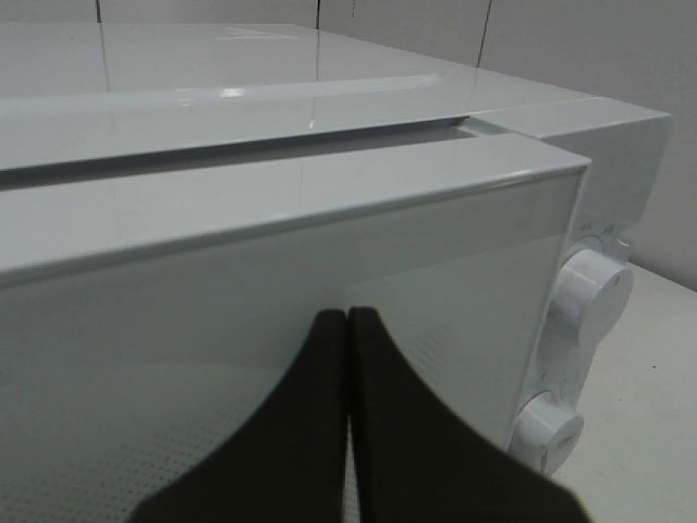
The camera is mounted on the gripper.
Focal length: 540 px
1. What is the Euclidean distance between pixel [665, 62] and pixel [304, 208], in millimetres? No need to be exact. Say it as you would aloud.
Five hundred seventy-five millimetres.
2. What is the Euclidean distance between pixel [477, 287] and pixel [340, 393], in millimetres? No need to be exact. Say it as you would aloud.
Seventy-seven millimetres.
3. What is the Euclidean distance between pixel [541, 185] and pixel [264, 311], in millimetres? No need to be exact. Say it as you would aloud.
Eighty-five millimetres.
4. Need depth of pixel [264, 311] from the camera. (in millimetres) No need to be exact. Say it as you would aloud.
One hundred eleven millimetres.
